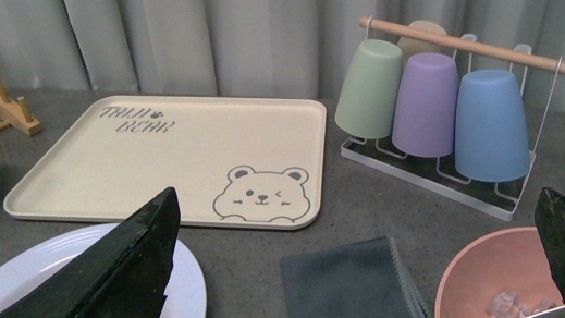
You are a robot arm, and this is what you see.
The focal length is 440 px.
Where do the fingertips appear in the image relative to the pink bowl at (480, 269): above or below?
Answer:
In the image, the fingertips are above the pink bowl at (480, 269).
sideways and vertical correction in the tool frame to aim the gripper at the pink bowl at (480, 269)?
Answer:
Move the gripper 13.0 cm to the right and 22.8 cm down.
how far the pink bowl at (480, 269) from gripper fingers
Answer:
Close to 30.9 cm.
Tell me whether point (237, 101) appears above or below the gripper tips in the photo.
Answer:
In the photo, point (237, 101) is above the gripper tips.
